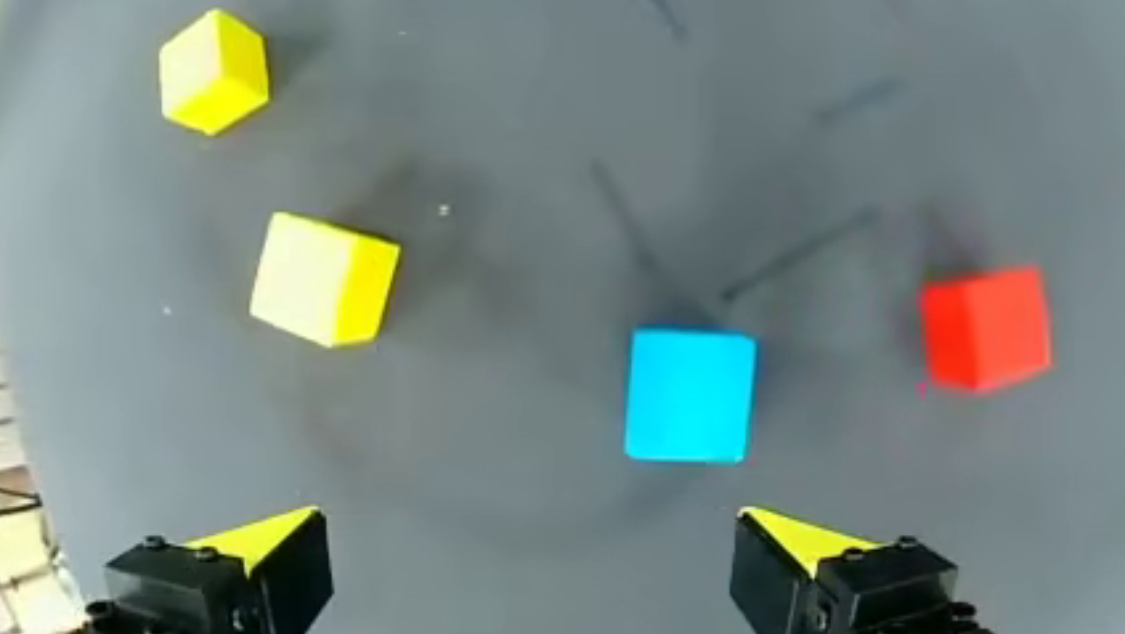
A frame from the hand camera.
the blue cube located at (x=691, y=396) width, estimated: 0.032 m
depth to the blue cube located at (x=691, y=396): 0.129 m
